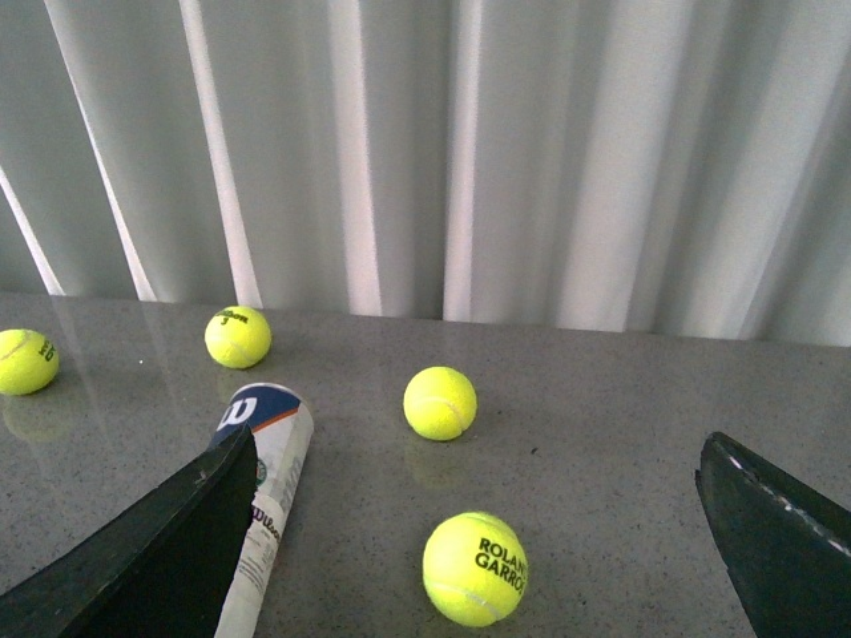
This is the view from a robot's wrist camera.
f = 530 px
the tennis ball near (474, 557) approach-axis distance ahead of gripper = 12.7 cm
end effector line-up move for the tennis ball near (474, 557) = 2.0 cm right; 20.7 cm down
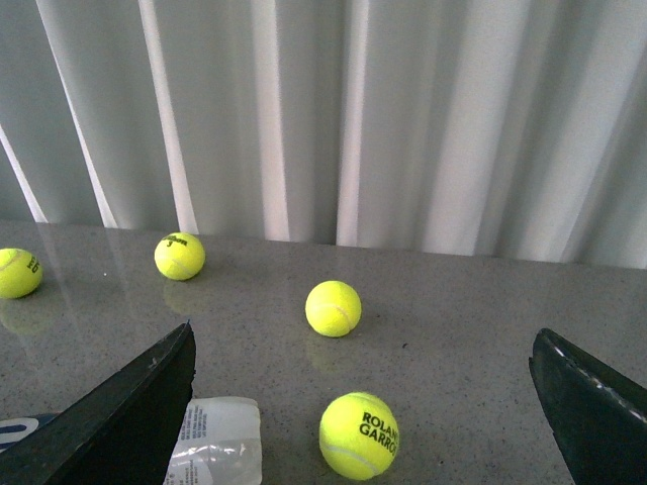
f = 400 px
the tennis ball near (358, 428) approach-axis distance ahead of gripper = 12.3 cm
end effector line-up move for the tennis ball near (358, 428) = 1.8 cm right; 20.8 cm down
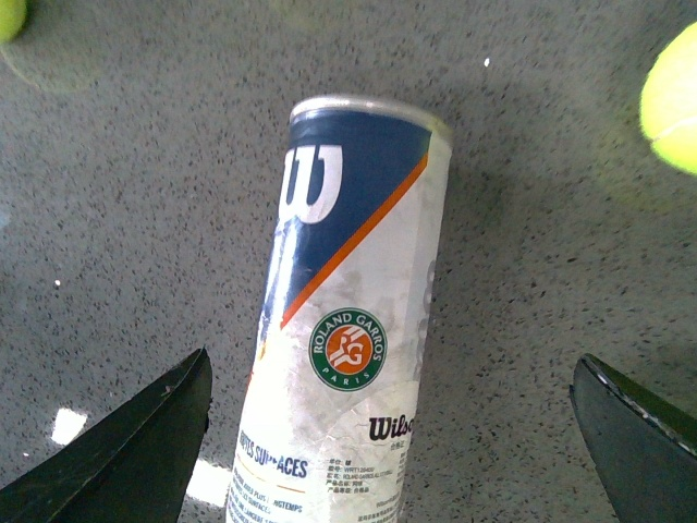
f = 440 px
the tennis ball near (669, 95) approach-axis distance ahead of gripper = 10.3 cm
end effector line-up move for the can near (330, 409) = 1.5 cm left; 5.4 cm down
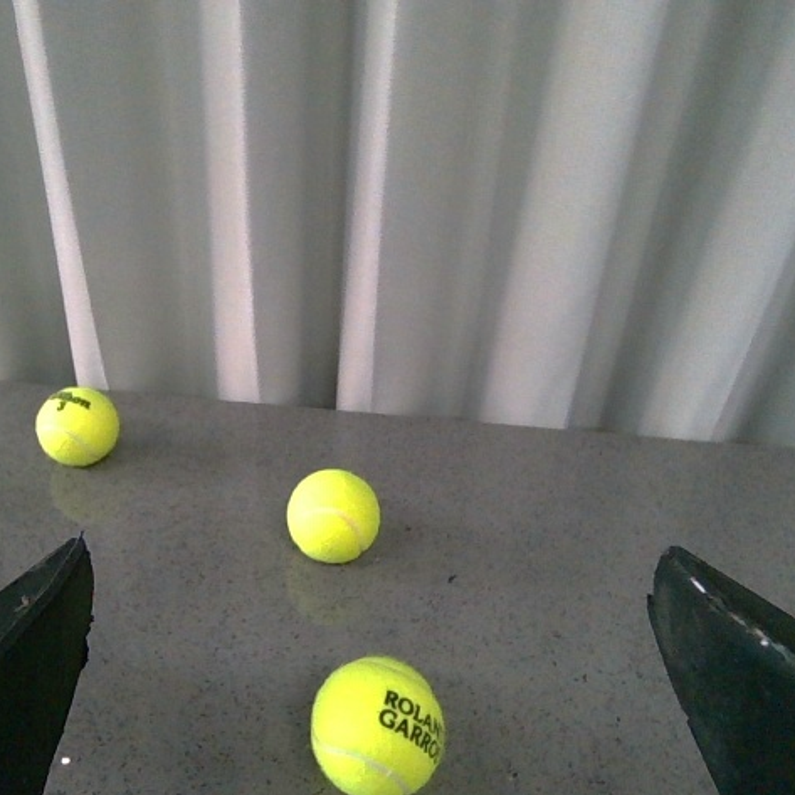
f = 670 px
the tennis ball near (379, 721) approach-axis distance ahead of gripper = 12.0 cm
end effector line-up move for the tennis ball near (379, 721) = 2.5 cm right; 20.9 cm down
